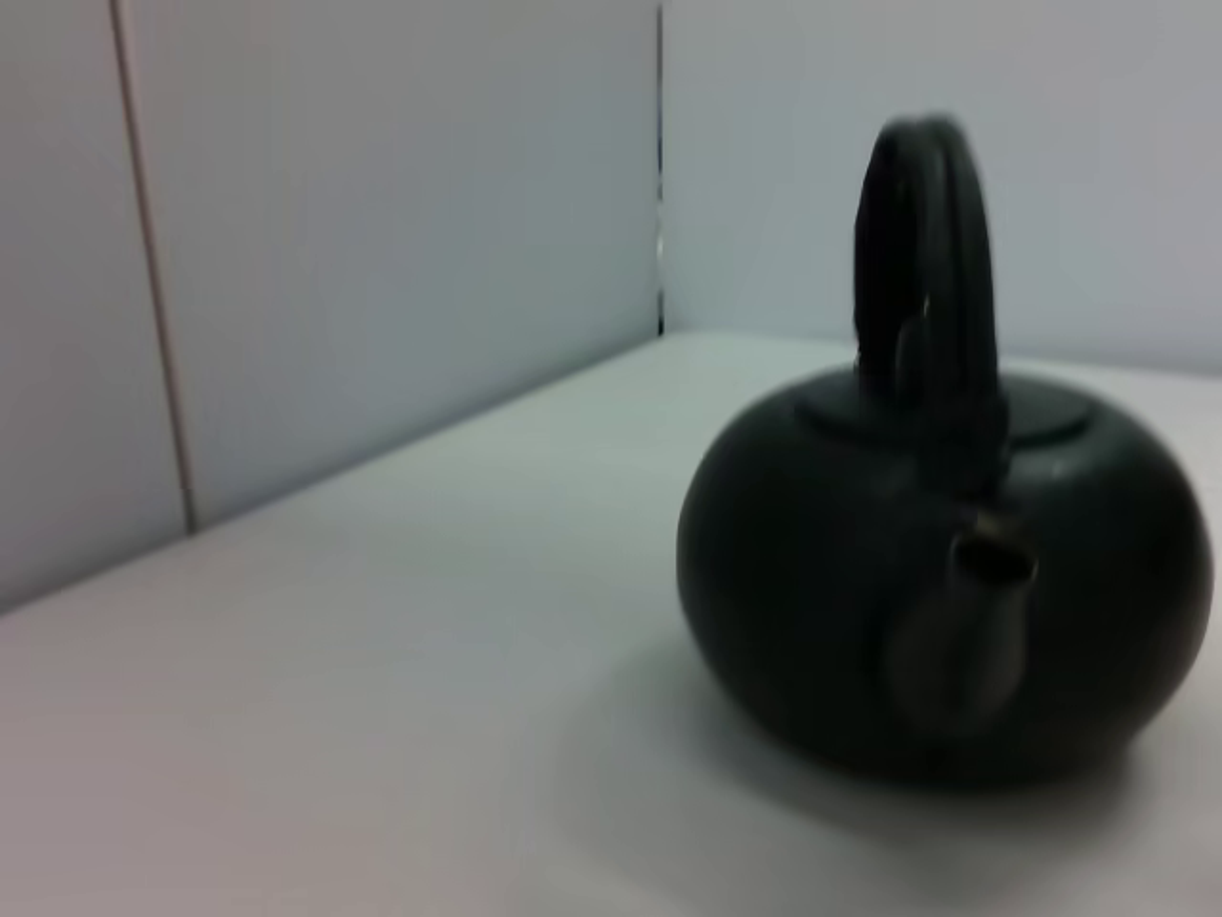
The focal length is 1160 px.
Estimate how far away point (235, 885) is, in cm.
26.6
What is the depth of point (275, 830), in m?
0.28
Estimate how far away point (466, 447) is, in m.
0.57
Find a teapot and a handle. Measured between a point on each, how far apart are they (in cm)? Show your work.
Teapot: at (846, 600), depth: about 26.1 cm
Handle: at (923, 272), depth: about 25.5 cm
Offset in the image plane: about 7.4 cm
Depth offset = 26.1 - 25.5 = 0.6 cm
Total distance = sqrt(offset in the image plane^2 + depth offset^2) = sqrt(7.4^2 + 0.6^2) = 7.4 cm
